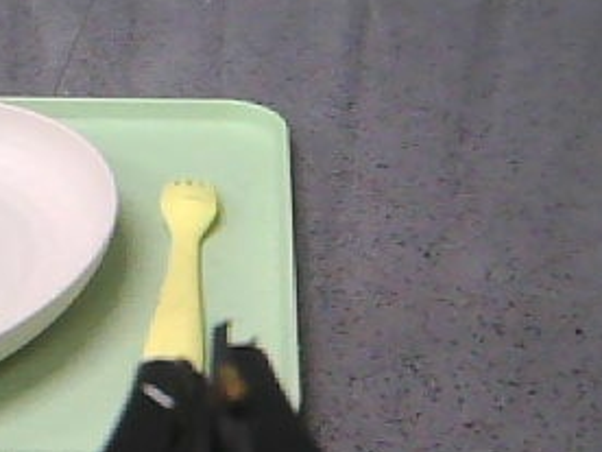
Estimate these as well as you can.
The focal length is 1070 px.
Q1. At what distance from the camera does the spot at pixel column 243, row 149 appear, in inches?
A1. 21.2 inches

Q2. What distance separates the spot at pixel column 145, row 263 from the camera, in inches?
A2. 17.6 inches

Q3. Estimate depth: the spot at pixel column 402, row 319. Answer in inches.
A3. 16.8 inches

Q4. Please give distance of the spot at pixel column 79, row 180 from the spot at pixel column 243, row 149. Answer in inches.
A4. 4.0 inches

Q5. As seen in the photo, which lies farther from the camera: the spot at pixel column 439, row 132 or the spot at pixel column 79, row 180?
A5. The spot at pixel column 439, row 132

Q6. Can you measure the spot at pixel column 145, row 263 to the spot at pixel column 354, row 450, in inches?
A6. 5.1 inches

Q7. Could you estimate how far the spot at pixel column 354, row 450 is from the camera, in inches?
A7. 14.3 inches

